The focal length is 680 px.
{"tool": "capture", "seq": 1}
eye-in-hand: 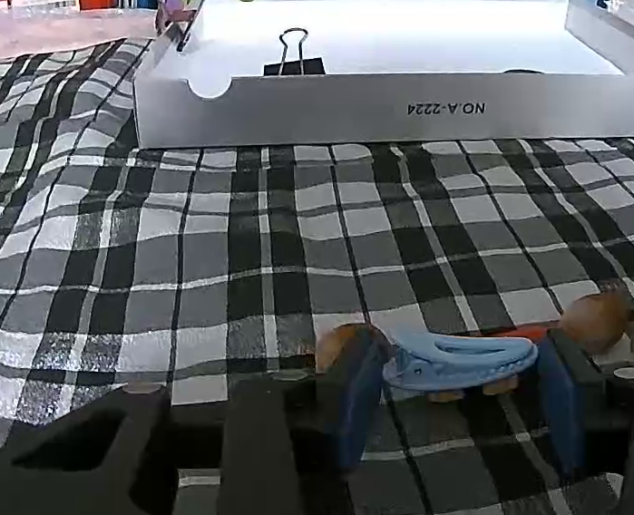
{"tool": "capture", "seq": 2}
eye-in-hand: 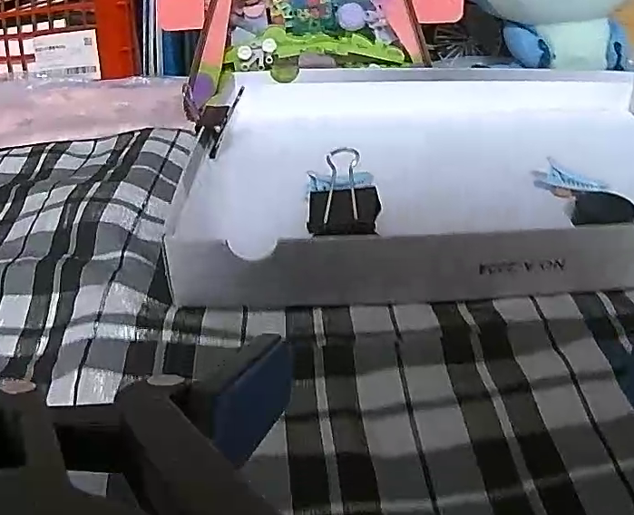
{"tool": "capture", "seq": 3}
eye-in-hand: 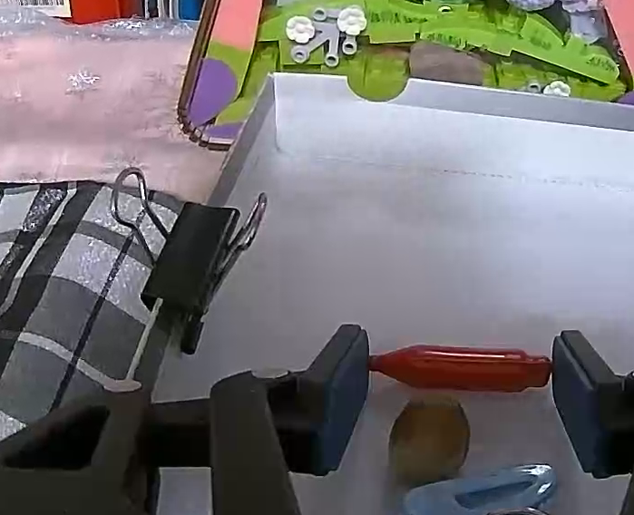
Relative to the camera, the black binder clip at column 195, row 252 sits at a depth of 160 mm.
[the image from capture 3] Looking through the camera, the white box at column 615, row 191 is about 218 mm away.
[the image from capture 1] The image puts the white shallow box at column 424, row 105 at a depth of 308 mm.
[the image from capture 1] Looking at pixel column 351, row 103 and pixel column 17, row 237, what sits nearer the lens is pixel column 17, row 237.
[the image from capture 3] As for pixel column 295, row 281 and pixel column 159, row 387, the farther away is pixel column 295, row 281.
